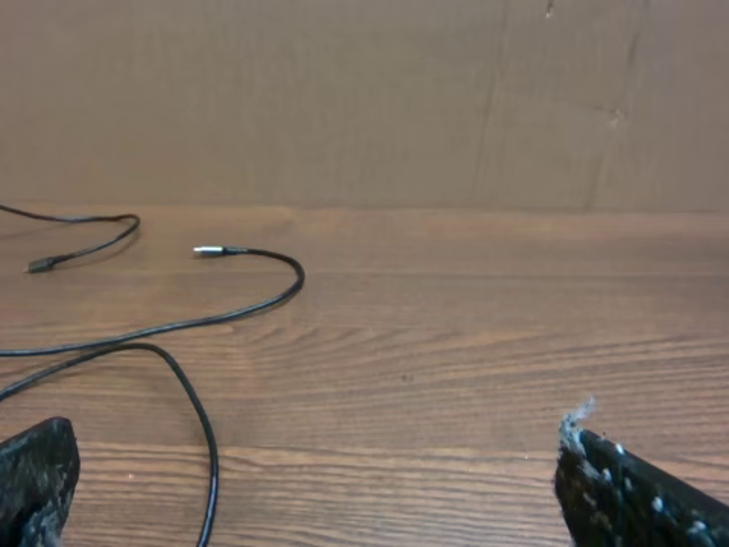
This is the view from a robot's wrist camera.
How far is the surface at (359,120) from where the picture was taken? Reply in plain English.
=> Close to 57.1 centimeters.
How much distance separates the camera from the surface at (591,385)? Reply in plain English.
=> It's about 36.0 centimeters away.
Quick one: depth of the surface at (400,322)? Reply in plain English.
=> Somewhere near 41.3 centimeters.
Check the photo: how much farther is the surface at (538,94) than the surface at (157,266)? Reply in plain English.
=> Something like 9.4 centimeters.
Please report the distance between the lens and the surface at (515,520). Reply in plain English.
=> I'd say 26.6 centimeters.
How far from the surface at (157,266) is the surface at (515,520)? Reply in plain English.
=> 37.9 centimeters or so.
